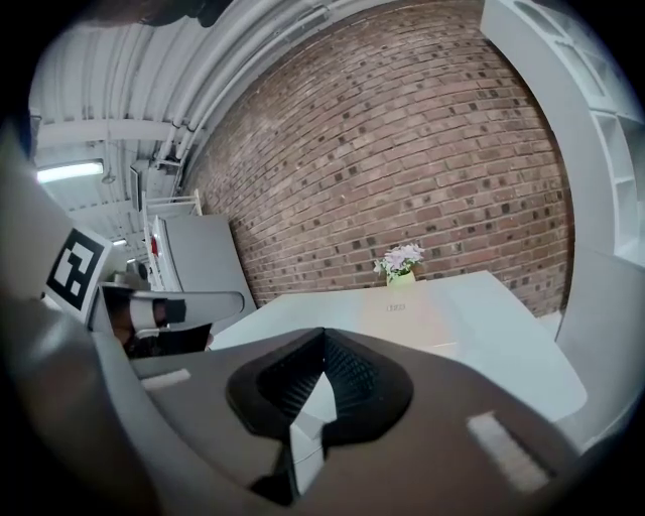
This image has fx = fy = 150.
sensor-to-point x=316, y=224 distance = 81.8 cm
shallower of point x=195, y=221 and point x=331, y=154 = Point x=331, y=154
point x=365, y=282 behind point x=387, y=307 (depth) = 35.4 cm
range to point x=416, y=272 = 63.3 cm
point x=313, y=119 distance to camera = 67.4 cm
